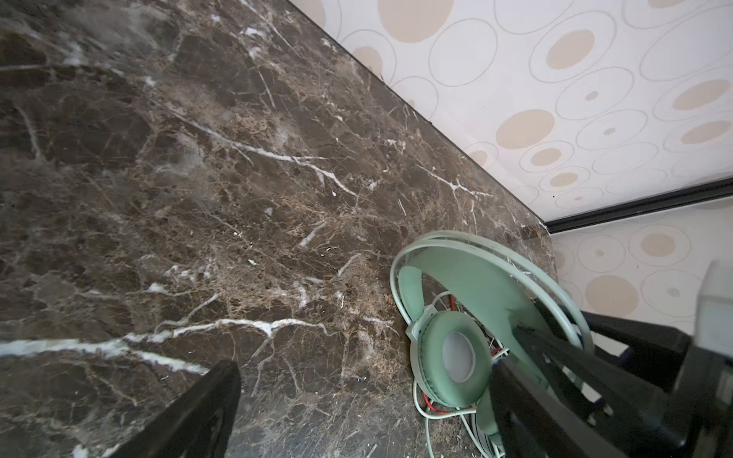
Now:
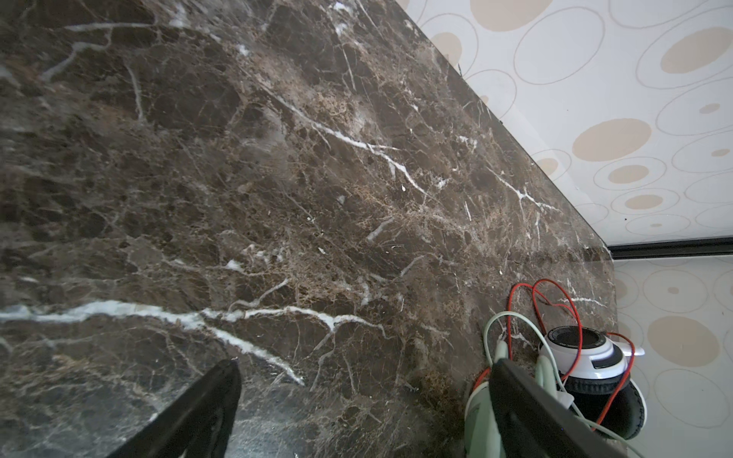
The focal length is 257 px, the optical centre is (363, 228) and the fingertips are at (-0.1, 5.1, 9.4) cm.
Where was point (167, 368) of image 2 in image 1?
[88, 398]
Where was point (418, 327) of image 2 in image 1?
[361, 320]
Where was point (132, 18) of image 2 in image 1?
[20, 61]
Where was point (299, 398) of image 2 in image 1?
[240, 405]
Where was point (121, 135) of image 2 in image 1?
[16, 176]
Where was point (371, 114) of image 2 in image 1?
[294, 128]
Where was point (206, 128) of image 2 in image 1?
[114, 159]
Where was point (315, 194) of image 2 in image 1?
[241, 210]
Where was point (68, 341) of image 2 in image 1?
out of view
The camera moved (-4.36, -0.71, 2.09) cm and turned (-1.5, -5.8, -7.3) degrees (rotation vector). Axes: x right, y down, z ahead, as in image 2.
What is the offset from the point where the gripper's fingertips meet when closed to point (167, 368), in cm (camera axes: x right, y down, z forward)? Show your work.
In image 1: (88, 398)
Lens distortion: small
Corrected for the turn = (88, 398) rotated by (1.5, 5.8, 7.3) degrees = (126, 342)
Parallax in x = 126 − 167 = -41 px
Pixels from centre = 126 − 363 = -237 px
Depth = (focal length × move right − pixels from centre × move ahead) / parallax = (257 × (-4.36) − (-237) × 2.09) / (-41) = (-1120.52 − (-495.33)) / (-41) = -625.19 / (-41) = 15.2 cm
Right of the camera ≈ -11.6 cm
Down from the camera ≈ 7.7 cm
Offset = (right, down, depth) − fingertips = (-11.6, 7.7, 15.2) − (-0.1, 5.1, 9.4) = (-11.5, 2.6, 5.8) cm
Would closing now pinch that exact spot? no
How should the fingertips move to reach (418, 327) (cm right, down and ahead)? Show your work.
In image 1: (361, 320)
Lens distortion: small
Corrected for the turn = (361, 320) rotated by (1.5, 5.8, 7.3) degrees = (376, 313)
Parallax in x = 376 − 418 = -42 px
Pixels from centre = 376 − 363 = 13 px
Depth = (focal length × move right − pixels from centre × move ahead) / parallax = (257 × (-4.36) − 13 × 2.09) / (-42) = (-1120.52 − 27.17) / (-42) = -1147.69 / (-42) = 27.3 cm
Right of the camera ≈ 5.9 cm
Down from the camera ≈ 9.8 cm
Offset = (right, down, depth) − fingertips = (5.9, 9.8, 27.3) − (-0.1, 5.1, 9.4) = (6.0, 4.7, 17.9) cm
Would closing now pinch that exact spot? no
